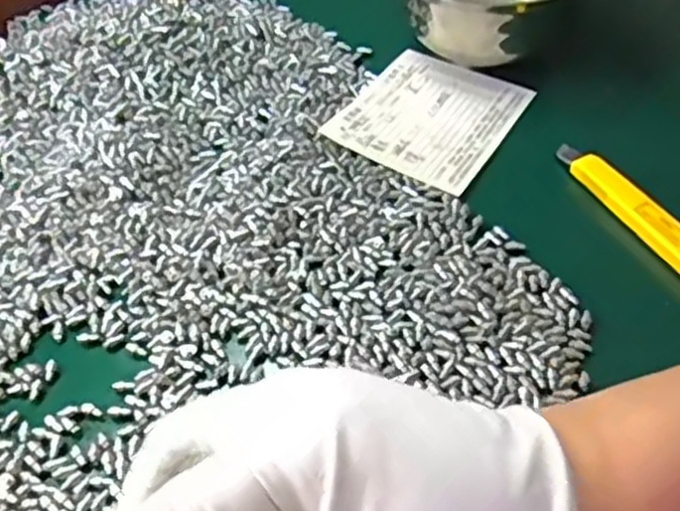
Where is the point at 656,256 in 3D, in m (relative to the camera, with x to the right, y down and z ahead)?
(0.158, 0.001, 0.375)

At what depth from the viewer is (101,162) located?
0.42 m

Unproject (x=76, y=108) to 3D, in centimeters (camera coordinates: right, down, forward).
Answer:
(-15.8, -8.8, 46.3)

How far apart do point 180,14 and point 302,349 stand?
0.853ft

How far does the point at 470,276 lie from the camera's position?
1.195 ft

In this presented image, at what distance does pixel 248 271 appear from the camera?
0.37 metres

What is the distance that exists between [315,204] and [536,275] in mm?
118

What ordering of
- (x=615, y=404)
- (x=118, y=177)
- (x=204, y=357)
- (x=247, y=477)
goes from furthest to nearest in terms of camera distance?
(x=118, y=177) > (x=204, y=357) > (x=615, y=404) > (x=247, y=477)

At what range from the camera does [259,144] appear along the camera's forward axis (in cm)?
43.3

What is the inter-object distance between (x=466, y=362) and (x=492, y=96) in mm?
194

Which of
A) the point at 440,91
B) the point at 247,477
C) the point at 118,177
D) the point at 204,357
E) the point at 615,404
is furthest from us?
the point at 440,91

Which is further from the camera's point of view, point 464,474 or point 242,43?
point 242,43

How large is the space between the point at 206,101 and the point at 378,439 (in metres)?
0.32

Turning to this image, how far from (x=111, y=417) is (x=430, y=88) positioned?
268mm

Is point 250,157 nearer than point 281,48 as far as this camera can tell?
Yes

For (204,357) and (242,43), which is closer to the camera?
(204,357)

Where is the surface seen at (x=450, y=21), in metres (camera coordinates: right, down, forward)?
(0.064, -0.135, 0.439)

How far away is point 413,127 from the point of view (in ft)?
1.45

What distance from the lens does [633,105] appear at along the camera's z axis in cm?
50.3

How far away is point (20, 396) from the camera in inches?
13.29

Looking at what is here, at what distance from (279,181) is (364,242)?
0.197ft

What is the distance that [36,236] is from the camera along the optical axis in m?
0.39

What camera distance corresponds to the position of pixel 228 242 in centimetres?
38.1
